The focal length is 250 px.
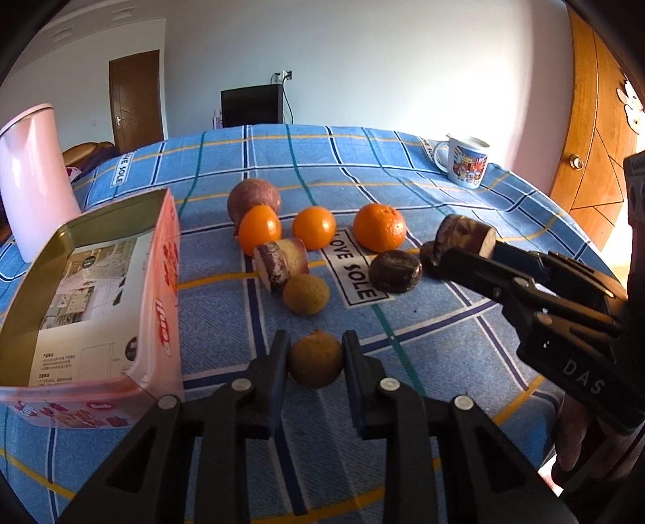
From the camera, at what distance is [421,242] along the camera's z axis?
225 millimetres

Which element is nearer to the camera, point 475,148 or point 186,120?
point 475,148

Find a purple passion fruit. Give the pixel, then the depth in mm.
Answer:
[253, 199], 192 mm

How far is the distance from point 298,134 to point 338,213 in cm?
23.8

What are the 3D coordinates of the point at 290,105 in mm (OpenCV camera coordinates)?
(-181, -1209, 1435)

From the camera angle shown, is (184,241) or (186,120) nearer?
(184,241)

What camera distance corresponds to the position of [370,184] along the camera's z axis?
1.090 feet

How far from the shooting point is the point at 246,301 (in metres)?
0.16

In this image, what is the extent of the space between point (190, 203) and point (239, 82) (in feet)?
7.09

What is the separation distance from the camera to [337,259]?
195 millimetres

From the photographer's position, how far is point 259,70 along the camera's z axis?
1406 mm

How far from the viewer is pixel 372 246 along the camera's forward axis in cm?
19.8

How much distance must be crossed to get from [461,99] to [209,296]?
1318 mm

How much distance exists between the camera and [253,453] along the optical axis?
87 millimetres

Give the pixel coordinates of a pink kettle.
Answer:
(32, 177)

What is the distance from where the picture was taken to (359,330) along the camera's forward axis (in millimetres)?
145

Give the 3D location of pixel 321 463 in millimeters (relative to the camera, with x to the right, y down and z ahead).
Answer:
(2, 83, 86)

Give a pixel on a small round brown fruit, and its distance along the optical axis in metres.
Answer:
(317, 364), 0.099 metres

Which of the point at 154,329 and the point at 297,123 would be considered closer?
the point at 154,329

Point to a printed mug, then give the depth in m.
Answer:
(467,161), 0.363 m

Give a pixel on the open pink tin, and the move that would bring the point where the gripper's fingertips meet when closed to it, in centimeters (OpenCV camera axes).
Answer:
(163,258), offset (-9.8, -4.6, 0.7)
